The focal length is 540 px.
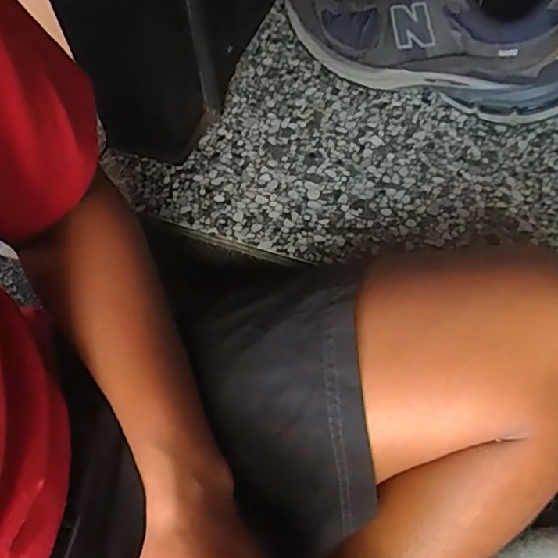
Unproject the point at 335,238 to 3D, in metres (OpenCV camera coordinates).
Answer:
(0.047, -0.033, 0.456)

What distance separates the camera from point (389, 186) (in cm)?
48.3

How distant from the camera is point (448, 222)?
46.1 centimetres

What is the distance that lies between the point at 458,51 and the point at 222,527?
41.1 centimetres

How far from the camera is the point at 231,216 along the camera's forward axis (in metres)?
0.476

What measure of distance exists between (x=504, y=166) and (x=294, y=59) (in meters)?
0.243

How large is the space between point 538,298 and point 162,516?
245 mm

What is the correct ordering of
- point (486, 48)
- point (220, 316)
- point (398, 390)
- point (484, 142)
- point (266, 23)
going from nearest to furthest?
point (398, 390)
point (220, 316)
point (486, 48)
point (484, 142)
point (266, 23)

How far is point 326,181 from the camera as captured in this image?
0.489 meters

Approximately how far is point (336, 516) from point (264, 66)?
0.448 m

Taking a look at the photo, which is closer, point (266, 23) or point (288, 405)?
point (288, 405)

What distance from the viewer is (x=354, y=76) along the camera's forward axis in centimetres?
54.3

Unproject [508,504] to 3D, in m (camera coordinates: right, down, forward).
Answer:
(0.137, 0.135, 0.323)

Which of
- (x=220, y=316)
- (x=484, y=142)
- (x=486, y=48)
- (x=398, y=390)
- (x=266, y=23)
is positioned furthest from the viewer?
(x=266, y=23)

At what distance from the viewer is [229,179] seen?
0.500 metres

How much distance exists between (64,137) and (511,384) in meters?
0.297

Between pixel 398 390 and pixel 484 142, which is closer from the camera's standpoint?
pixel 398 390

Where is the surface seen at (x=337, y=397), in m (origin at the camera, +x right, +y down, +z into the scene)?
(0.036, 0.074, 0.334)

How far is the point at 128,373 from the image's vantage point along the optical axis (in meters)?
0.330

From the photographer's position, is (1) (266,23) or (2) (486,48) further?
(1) (266,23)

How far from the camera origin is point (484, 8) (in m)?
0.458

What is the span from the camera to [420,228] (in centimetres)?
45.7

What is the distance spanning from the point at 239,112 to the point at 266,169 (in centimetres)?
8.5
